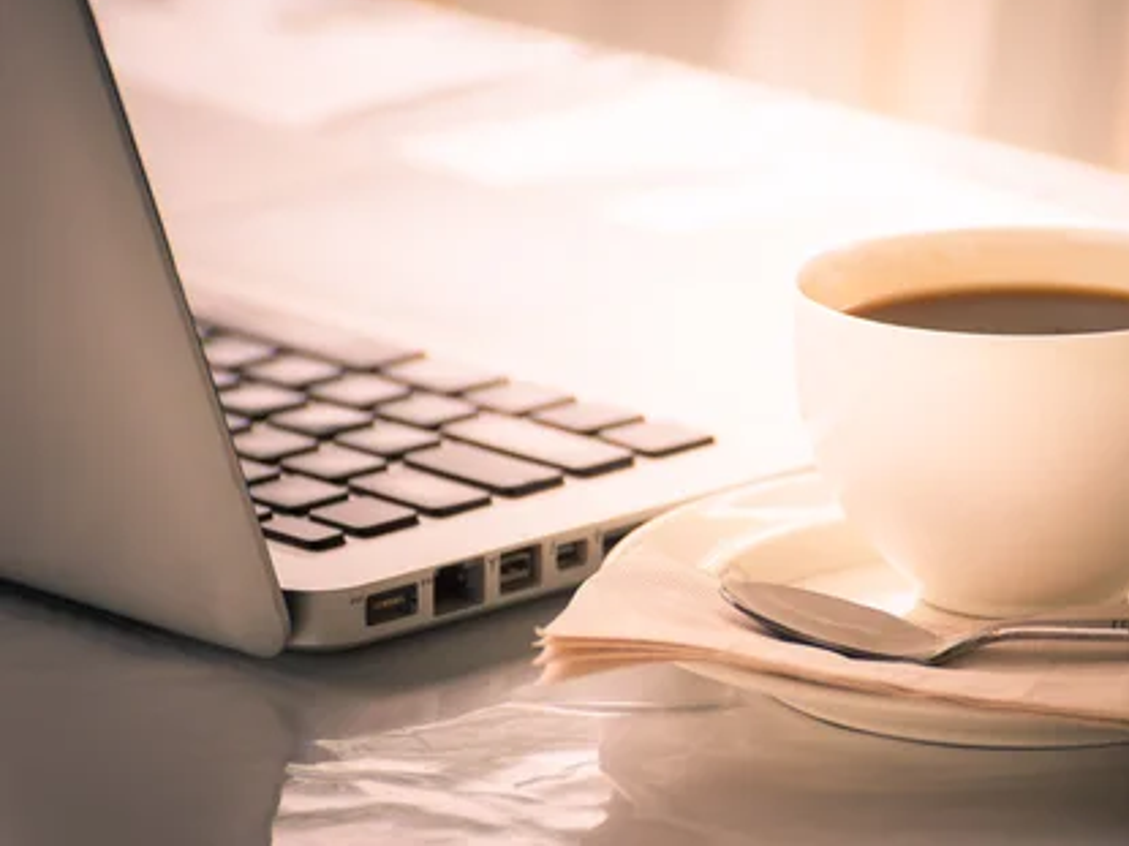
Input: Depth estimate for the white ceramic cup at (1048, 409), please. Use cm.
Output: Around 71.4 centimetres.
